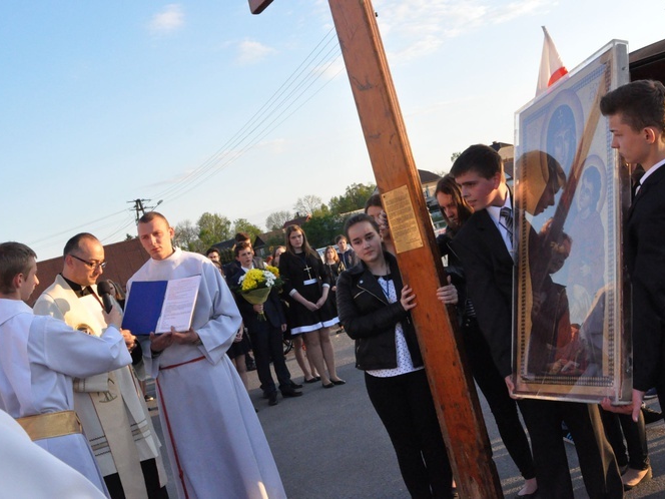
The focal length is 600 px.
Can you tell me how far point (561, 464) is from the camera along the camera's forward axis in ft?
10.7

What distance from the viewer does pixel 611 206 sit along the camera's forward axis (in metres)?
2.50

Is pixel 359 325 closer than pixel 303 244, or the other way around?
pixel 359 325

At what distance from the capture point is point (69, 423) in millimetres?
3482

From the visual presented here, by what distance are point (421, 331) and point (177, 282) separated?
5.98ft

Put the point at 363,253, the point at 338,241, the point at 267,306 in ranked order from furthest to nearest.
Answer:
the point at 338,241, the point at 267,306, the point at 363,253

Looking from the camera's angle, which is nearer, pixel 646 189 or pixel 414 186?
pixel 646 189

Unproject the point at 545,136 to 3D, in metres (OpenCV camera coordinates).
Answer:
(1.04, -0.55, 2.95)

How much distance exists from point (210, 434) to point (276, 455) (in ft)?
6.98

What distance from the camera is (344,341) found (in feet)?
42.0

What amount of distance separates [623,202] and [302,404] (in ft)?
20.4

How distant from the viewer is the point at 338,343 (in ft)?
41.6

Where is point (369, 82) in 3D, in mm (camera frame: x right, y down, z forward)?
(205, -936, 3391)

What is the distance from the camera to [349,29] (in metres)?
3.42

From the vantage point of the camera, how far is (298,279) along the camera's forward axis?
8991 mm

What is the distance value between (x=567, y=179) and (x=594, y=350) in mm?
785

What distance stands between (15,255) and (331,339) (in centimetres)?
1005

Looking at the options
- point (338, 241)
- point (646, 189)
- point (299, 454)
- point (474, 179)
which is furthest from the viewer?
point (338, 241)

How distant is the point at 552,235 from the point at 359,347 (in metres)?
1.56

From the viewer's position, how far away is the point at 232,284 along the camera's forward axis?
8.61 meters

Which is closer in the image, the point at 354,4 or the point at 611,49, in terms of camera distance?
the point at 611,49

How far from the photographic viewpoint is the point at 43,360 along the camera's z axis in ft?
11.4

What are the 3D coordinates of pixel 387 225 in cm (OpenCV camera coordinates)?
(37, -16, 409)
